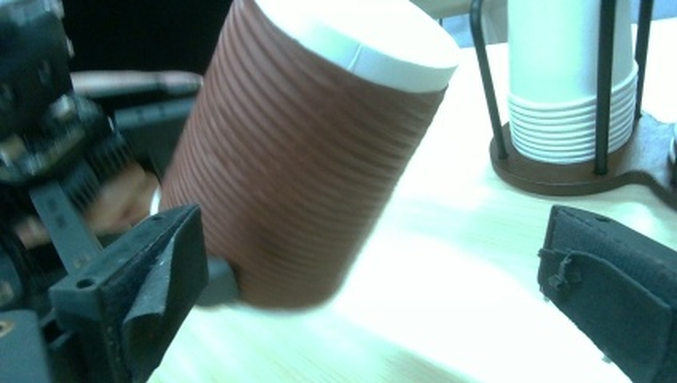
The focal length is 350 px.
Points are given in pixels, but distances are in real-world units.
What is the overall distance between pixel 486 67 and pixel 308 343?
0.710 ft

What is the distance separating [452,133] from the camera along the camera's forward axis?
1.133ft

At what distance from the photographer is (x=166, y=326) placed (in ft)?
0.216

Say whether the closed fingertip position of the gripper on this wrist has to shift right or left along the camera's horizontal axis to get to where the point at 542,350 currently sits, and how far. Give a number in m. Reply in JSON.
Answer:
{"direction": "right", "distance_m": 0.093}

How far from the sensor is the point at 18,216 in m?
0.134

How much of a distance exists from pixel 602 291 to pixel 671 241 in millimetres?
169

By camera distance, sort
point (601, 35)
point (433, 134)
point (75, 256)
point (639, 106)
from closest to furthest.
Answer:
point (75, 256)
point (601, 35)
point (639, 106)
point (433, 134)

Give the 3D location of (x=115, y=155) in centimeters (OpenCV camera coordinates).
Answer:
(-10.4, -1.7, 16.1)

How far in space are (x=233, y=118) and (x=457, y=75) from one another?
1.329 feet

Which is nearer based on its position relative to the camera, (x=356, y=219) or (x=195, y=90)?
(x=356, y=219)

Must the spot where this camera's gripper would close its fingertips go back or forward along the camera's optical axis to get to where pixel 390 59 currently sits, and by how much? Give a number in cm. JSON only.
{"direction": "back", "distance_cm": 2.8}

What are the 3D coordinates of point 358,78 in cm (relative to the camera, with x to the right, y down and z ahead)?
(0.5, -2.8, 8.6)

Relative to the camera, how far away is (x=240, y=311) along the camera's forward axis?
27.7cm

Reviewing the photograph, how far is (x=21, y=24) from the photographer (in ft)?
0.446

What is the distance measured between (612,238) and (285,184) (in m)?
0.079

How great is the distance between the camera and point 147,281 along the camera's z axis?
6.2 centimetres

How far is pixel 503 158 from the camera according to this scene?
0.268m

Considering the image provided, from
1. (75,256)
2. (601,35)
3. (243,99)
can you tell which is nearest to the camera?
(243,99)

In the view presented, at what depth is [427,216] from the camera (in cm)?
27.4

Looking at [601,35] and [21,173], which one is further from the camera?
[601,35]

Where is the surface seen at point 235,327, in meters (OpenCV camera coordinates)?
(-0.079, 0.105, 0.266)

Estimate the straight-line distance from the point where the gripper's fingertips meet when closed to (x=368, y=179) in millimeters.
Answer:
13

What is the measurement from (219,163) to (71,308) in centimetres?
6.1

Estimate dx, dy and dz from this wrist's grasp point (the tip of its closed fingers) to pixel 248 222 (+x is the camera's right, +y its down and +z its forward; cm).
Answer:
(-3.7, 0.3, -0.2)

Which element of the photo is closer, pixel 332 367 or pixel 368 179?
pixel 368 179

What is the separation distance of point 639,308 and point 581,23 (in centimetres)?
18.6

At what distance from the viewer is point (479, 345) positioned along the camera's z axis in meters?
0.185
